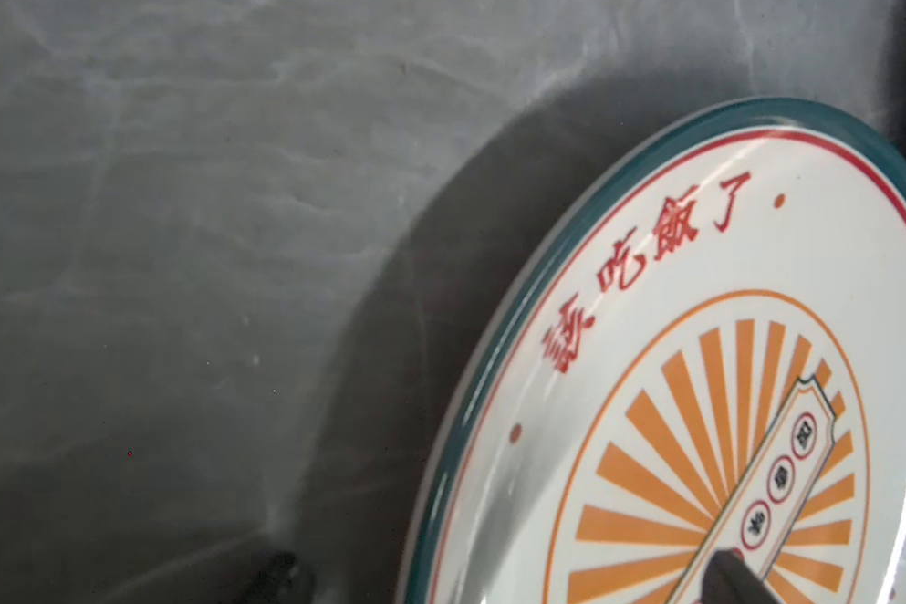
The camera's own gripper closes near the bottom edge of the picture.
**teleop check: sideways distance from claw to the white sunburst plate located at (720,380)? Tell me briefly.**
I'd say 5.0 centimeters to the right.

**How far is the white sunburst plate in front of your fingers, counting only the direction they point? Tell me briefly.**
The white sunburst plate: 4.9 centimeters.

